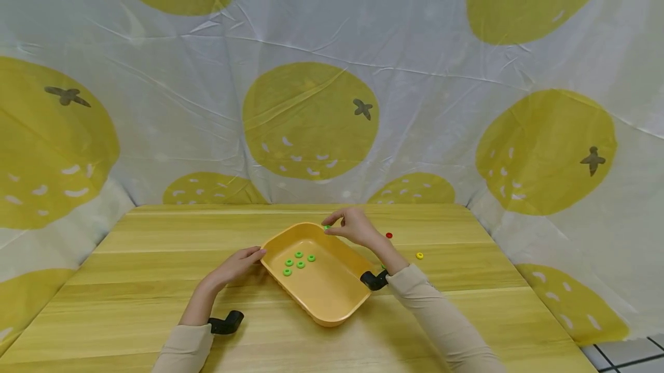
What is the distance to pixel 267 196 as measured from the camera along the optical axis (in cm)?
71.9

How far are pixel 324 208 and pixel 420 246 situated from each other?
0.290m

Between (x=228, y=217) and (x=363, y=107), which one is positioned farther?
(x=228, y=217)

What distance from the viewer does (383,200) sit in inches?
30.97

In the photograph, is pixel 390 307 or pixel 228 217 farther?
pixel 228 217

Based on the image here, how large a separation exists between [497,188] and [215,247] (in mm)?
772

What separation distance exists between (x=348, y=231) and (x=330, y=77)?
35.3cm

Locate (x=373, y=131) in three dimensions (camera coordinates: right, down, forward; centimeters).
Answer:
(8.7, -15.6, 61.5)

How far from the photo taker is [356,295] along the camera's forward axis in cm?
51.5

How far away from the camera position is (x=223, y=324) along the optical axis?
41.1cm

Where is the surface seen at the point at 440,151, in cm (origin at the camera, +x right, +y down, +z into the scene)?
(28.0, -11.0, 67.4)

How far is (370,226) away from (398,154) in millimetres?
294

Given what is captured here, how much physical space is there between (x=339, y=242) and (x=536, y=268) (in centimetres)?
47.6

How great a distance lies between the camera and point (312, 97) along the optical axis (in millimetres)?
537

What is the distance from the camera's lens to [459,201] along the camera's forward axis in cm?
80.4

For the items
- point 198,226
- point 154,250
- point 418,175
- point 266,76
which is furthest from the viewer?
point 418,175

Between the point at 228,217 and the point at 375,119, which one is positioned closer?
the point at 375,119

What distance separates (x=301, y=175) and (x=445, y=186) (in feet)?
1.448

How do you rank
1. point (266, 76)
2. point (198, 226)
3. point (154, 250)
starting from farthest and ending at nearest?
point (198, 226) → point (154, 250) → point (266, 76)

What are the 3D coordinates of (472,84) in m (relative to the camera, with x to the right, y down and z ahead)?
(0.310, -0.264, 0.569)

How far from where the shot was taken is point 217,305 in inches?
18.85

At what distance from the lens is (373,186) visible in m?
0.736

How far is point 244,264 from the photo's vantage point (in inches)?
18.20
